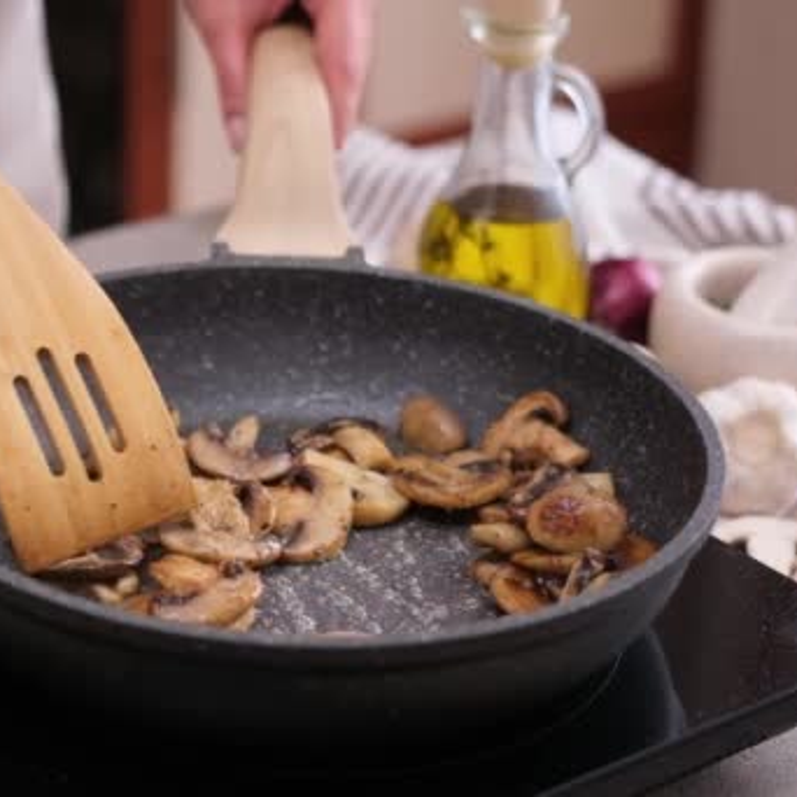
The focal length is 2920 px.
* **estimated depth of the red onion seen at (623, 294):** 46 inches
